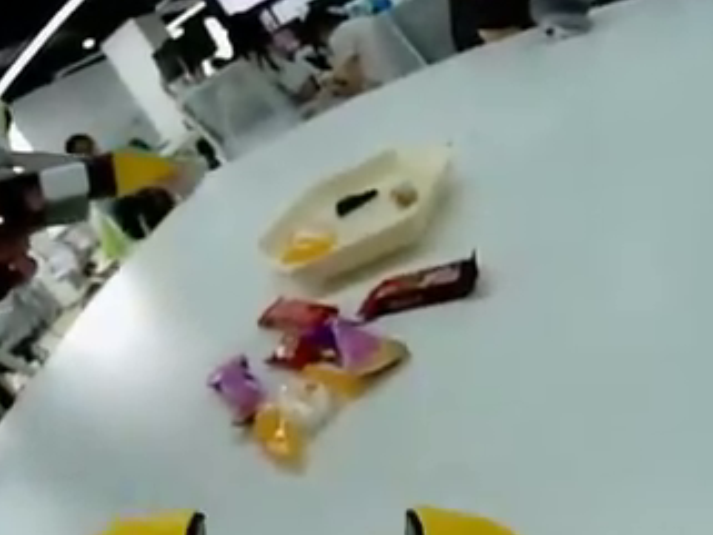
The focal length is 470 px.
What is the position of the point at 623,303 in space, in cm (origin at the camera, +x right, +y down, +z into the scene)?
(15.3, 1.8, 23.9)

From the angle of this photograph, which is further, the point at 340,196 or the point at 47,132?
the point at 47,132

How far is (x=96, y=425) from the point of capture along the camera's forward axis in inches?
16.12

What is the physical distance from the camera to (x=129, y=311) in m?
0.646

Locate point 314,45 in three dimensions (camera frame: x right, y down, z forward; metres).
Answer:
(-0.181, -1.075, 2.089)

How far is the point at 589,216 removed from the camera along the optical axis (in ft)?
1.034

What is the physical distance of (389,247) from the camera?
0.395m

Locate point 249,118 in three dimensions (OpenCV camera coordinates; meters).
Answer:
(-0.461, -0.667, 1.984)

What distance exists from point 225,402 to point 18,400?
20.38 inches

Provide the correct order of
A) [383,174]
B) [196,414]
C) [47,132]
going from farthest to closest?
1. [47,132]
2. [383,174]
3. [196,414]

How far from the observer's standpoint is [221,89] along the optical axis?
1.909m

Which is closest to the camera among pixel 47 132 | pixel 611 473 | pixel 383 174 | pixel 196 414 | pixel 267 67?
pixel 611 473

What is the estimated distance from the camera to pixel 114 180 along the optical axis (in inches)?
10.96

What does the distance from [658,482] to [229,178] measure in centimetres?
104.3

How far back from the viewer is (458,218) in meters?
0.403

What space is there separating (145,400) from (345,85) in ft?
6.548

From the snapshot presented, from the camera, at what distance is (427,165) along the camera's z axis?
477 mm

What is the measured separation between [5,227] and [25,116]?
5420 millimetres

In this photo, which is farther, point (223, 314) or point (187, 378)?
point (223, 314)

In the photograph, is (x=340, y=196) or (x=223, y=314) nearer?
(x=223, y=314)

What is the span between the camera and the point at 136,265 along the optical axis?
855 mm

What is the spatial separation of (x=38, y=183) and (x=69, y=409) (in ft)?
1.148

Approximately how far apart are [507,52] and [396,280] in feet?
2.340
